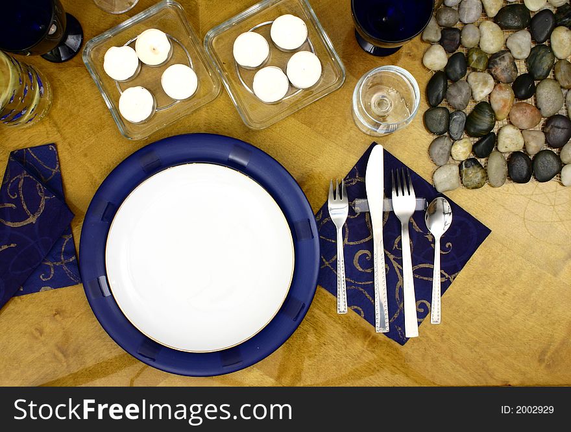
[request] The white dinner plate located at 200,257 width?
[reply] I'd estimate 22.7 centimetres.
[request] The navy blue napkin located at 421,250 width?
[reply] I'd estimate 20.9 centimetres.
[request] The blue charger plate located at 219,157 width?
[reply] I'd estimate 28.5 centimetres.
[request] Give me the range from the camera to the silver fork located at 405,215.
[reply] It's 64.0 centimetres away.
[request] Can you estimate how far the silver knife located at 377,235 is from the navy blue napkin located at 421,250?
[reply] Approximately 6.7 centimetres.
